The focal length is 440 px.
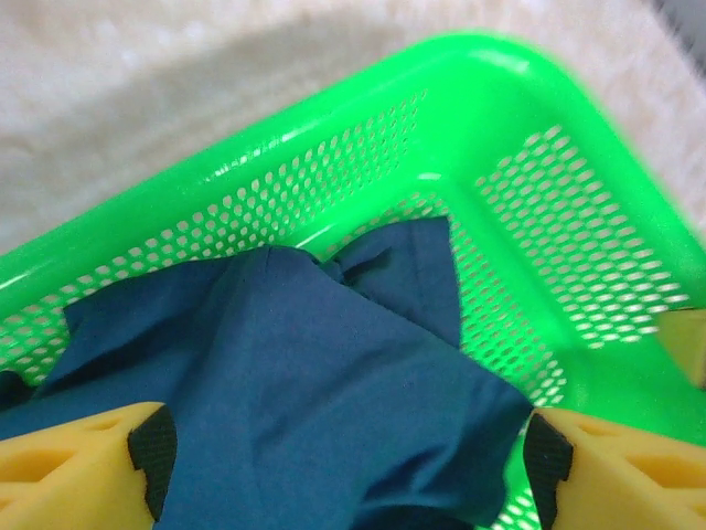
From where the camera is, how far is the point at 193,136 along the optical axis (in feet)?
0.948

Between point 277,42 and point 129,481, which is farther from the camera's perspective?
point 277,42

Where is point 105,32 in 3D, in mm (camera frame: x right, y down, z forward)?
(-163, -159, 290)

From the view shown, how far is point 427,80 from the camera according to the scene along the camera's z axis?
0.224m

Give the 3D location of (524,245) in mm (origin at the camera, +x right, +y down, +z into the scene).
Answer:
(118, -15, 287)

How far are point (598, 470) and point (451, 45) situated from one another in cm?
20.8

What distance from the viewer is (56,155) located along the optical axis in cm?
26.4

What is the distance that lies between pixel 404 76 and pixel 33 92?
0.232 meters

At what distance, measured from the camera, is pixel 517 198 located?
0.273 m

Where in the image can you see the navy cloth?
[321,377]

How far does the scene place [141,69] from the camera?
0.291 metres

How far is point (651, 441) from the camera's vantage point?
0.074 m

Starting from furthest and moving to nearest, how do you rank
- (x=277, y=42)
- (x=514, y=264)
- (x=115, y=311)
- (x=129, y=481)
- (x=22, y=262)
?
1. (x=277, y=42)
2. (x=514, y=264)
3. (x=115, y=311)
4. (x=22, y=262)
5. (x=129, y=481)

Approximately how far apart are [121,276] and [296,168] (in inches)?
3.92

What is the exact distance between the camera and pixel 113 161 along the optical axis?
0.271 m

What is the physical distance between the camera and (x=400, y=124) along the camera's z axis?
24.6 centimetres

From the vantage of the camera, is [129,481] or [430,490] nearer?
[129,481]

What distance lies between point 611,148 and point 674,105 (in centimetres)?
29.2
